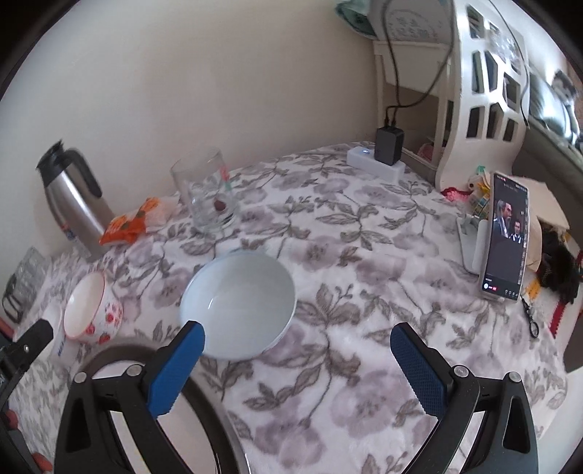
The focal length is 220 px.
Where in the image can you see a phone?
(505,237)

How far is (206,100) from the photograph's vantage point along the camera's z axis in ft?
1.20

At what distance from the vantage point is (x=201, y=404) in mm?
130

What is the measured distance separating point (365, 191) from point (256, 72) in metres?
0.35

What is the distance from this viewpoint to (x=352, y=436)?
145mm

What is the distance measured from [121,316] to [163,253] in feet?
0.41

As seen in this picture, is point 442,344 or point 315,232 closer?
point 442,344

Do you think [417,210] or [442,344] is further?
[417,210]

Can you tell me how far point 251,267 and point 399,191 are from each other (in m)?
0.29

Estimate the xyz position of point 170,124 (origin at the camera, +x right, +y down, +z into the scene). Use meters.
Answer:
(-0.275, -0.292, 0.372)

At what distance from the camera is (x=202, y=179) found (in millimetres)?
272

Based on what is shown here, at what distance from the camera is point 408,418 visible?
0.15m

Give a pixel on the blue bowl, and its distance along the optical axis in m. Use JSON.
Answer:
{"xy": [237, 303], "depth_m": 0.223}

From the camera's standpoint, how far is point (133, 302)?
267 millimetres

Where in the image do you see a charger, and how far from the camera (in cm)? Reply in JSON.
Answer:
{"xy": [388, 146], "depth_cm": 33.1}

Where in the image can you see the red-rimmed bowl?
(91, 310)

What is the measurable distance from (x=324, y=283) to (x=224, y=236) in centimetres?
17.1

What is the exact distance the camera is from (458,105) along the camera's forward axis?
21.8 cm

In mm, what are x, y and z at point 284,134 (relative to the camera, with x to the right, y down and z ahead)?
(-26, -292, 477)

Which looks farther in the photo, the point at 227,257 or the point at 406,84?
the point at 406,84

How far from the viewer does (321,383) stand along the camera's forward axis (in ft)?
0.60
